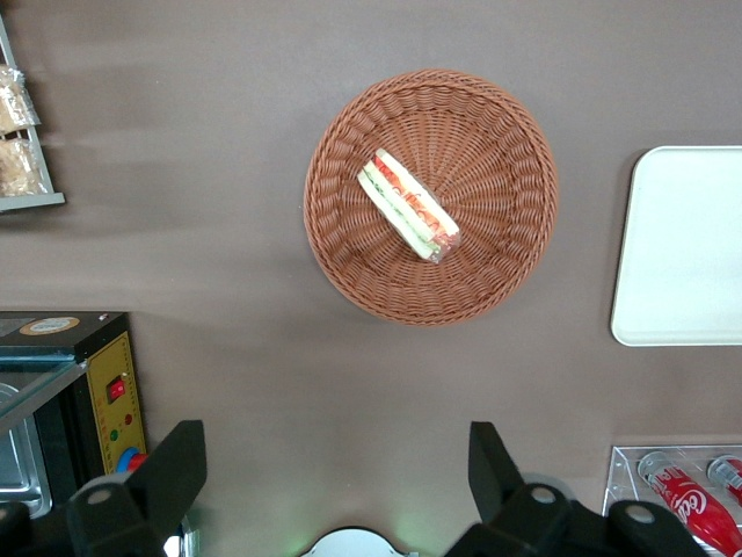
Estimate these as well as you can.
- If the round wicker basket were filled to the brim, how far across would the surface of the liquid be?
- about 27.6 centimeters
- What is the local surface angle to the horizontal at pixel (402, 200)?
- about 47 deg
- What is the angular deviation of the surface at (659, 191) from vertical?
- about 90 deg
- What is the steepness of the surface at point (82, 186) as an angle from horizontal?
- about 0 deg
